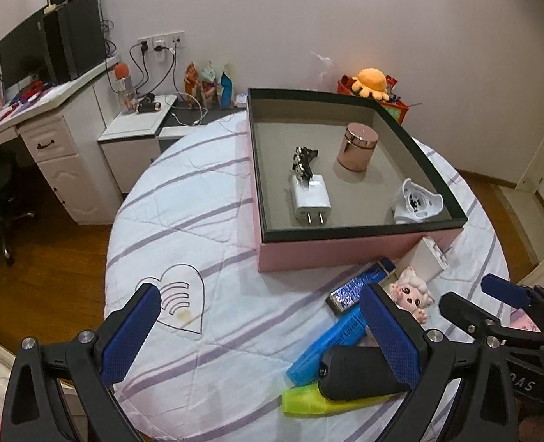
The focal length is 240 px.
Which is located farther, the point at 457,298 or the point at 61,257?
the point at 61,257

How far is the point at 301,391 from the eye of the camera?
14.2 centimetres

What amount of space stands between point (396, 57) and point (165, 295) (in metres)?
1.415

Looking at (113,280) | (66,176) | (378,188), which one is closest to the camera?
(113,280)

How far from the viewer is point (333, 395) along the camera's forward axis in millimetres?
135

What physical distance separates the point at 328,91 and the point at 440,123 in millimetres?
867

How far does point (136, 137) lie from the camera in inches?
33.16

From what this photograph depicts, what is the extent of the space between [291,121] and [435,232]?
0.287 m

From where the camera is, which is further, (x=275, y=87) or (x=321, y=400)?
(x=275, y=87)

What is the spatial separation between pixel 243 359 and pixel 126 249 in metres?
0.157

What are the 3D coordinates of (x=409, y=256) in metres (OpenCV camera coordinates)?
(0.139, 0.036, 0.212)

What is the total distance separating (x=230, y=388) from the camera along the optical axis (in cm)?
15.0

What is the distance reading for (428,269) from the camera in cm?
19.2

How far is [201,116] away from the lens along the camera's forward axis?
0.987m

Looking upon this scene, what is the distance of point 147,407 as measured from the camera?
0.430ft

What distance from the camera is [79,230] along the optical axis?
101.6cm

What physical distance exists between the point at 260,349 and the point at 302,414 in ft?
0.218

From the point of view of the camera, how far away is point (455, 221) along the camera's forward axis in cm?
20.3

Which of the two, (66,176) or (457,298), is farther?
(66,176)

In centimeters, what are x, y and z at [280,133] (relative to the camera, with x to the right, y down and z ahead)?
(1.4, -13.6, 36.0)

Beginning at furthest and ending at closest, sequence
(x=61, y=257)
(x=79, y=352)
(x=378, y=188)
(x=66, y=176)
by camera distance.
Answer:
(x=61, y=257), (x=66, y=176), (x=378, y=188), (x=79, y=352)

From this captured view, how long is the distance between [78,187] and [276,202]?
1057 millimetres

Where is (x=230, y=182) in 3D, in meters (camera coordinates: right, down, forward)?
(-0.051, -0.046, 0.287)
